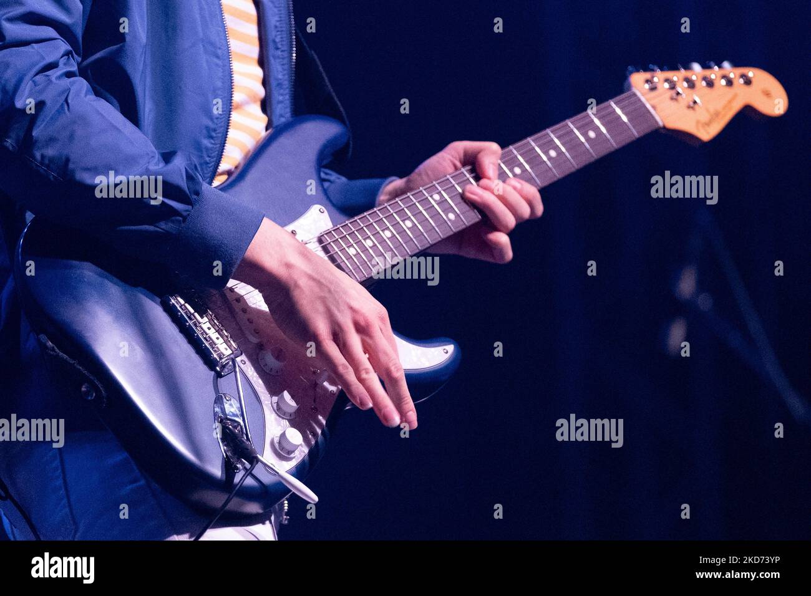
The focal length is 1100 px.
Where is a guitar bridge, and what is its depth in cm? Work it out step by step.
Location: (203, 331)
Edges: (173, 294), (233, 371)
Size in pixels = √((233 - 173)² + (371 - 294)²) = 98 px
Actual size ≈ 8.6 cm
Distance = focal length × actual size / size in pixels = 1100 × 8.6 / 98 = 96.5 cm
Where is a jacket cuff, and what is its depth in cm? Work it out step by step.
Location: (214, 239)
Edges: (191, 285), (234, 199)
Size in pixels = √((234 - 191)² + (285 - 199)²) = 96 px
Actual size ≈ 8.4 cm
Distance = focal length × actual size / size in pixels = 1100 × 8.4 / 96 = 96.2 cm
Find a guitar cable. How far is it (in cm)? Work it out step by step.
Location: (243, 455)
Edges: (199, 539), (240, 429)
Size in pixels = √((240 - 199)² + (539 - 429)²) = 117 px
Actual size ≈ 9.9 cm
Distance = focal length × actual size / size in pixels = 1100 × 9.9 / 117 = 93.1 cm
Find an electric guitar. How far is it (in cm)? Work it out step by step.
Location: (236, 328)
Edges: (88, 401), (764, 72)
Size in pixels = √((764 - 88)² + (401 - 72)²) = 752 px
Actual size ≈ 66.8 cm
Distance = focal length × actual size / size in pixels = 1100 × 66.8 / 752 = 97.7 cm
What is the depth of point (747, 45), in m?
1.46
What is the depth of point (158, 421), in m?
0.90
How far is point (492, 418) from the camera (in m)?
1.45
